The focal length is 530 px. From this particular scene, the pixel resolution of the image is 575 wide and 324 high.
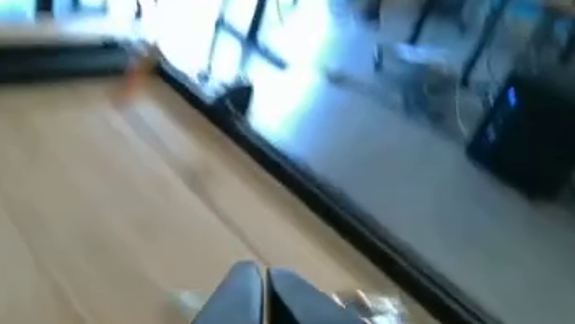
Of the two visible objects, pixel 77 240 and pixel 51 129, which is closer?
pixel 77 240

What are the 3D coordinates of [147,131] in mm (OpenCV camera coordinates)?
(-148, -32, 548)

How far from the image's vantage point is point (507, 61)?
3.623 metres

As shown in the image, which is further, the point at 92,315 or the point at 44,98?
the point at 44,98

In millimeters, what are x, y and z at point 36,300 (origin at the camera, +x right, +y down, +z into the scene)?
(-164, 90, 325)

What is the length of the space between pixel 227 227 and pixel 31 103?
0.250 meters

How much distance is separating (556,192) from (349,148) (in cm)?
117.4

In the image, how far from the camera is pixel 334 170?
2.552m

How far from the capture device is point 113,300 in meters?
0.346

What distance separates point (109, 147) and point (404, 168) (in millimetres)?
2414

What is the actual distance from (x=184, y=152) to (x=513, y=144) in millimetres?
2751

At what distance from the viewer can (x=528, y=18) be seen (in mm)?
3492

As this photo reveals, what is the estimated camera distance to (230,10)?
12.784 ft

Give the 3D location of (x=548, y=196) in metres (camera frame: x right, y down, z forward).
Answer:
(1.352, 0.186, 2.945)

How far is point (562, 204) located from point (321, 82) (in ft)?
5.033

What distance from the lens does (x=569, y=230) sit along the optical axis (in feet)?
9.017

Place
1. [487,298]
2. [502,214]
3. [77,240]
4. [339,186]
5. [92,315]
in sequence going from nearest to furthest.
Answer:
[92,315]
[77,240]
[487,298]
[339,186]
[502,214]

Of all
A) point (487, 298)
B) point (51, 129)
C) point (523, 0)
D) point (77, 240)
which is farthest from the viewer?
point (523, 0)

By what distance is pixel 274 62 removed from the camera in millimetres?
3552

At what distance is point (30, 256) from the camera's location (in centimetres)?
35.3

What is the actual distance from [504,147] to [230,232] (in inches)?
111.02

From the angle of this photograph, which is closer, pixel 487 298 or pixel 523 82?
pixel 487 298

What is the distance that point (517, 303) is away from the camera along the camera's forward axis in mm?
2094
